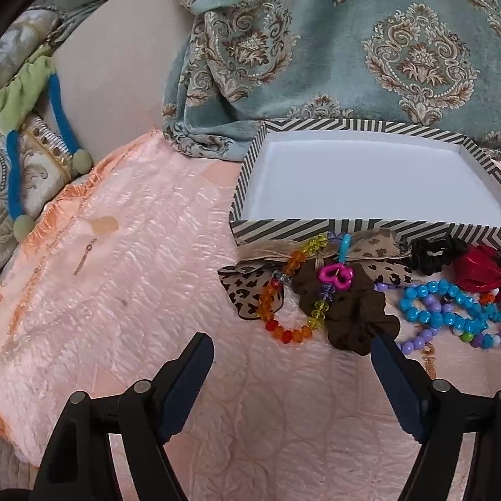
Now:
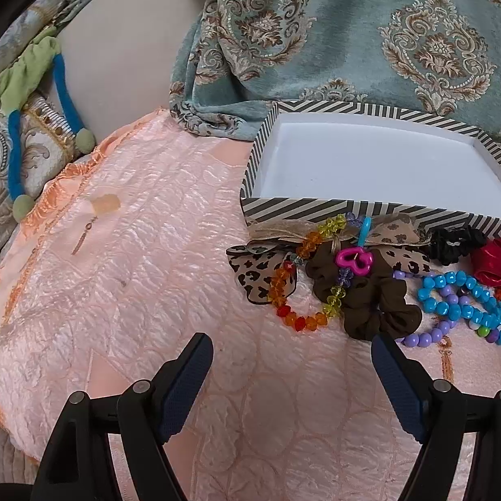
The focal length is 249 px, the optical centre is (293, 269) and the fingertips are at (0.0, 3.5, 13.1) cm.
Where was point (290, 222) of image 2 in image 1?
[275, 242]
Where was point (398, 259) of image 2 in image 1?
[379, 272]
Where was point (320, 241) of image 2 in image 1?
[304, 259]
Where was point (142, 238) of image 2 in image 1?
[139, 260]
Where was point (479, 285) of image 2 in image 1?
[462, 292]
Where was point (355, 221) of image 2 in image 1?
[336, 239]
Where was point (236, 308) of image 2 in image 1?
[228, 324]
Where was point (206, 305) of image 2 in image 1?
[201, 322]
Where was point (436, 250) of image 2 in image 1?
[417, 261]
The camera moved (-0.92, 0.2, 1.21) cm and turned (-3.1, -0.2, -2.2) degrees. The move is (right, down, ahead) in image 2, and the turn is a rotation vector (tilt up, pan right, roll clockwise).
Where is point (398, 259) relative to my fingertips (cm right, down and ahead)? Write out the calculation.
In image 1: (379, 272)
Lens distortion: too large to triangulate
Depth ≈ 16.4 cm
Right of the camera ≈ 7.4 cm
Down from the camera ≈ -0.7 cm
Offset = (right, down, depth) - fingertips = (7.4, -0.7, 16.4) - (0.0, 3.5, 13.1) = (7.4, -4.2, 3.3) cm
If I closed now, would that point be between the fingertips? no
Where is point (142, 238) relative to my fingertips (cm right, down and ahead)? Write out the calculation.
In image 1: (139, 260)
Lens distortion: too large to triangulate
Depth ≈ 17.8 cm
Right of the camera ≈ -12.5 cm
Down from the camera ≈ -2.5 cm
Offset = (right, down, depth) - fingertips = (-12.5, -2.5, 17.8) - (0.0, 3.5, 13.1) = (-12.5, -6.0, 4.7) cm
If I closed now, would that point be between the fingertips? no
